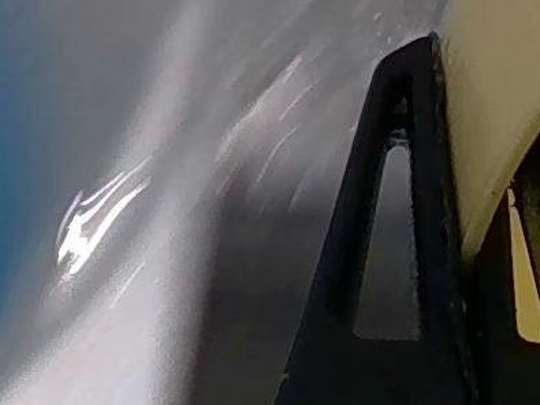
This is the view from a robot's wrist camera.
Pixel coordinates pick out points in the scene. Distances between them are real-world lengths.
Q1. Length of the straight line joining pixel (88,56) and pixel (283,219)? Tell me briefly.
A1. Just about 8.7 cm.

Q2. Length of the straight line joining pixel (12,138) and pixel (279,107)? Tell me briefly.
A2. Just about 8.6 cm.

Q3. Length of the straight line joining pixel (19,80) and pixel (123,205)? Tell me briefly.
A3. Just about 5.3 cm.

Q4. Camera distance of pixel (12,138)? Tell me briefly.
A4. Roughly 28.9 cm.

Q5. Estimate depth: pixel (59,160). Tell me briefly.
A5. Looks like 29.4 cm.

